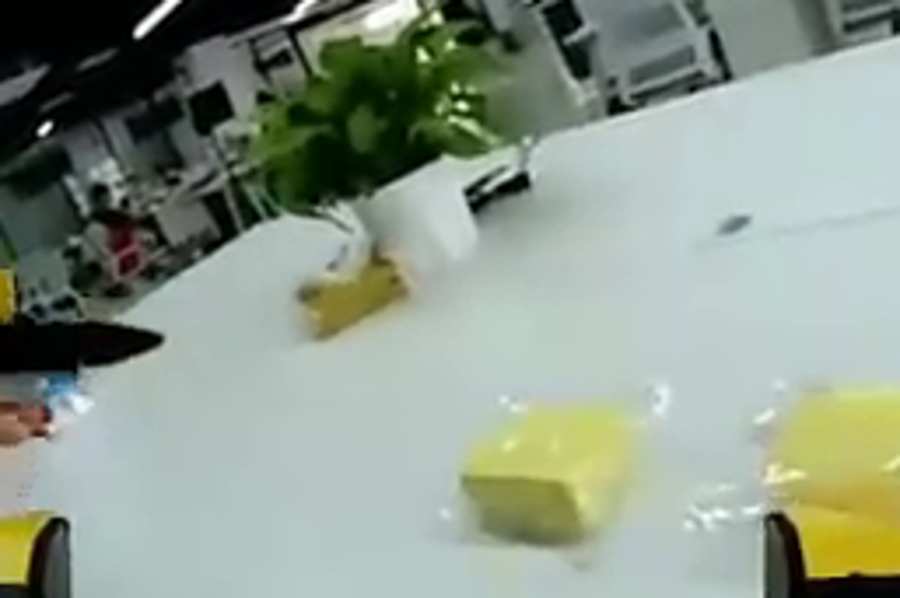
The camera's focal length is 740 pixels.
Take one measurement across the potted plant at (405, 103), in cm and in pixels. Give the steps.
Physical size: about 28.4 cm
Edge pixels: (349, 210), (447, 24)
Size in pixels = sqrt((447 - 349)^2 + (210 - 24)^2) = 210 px
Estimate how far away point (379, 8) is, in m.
5.781
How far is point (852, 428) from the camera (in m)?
0.288
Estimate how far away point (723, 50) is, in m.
3.112
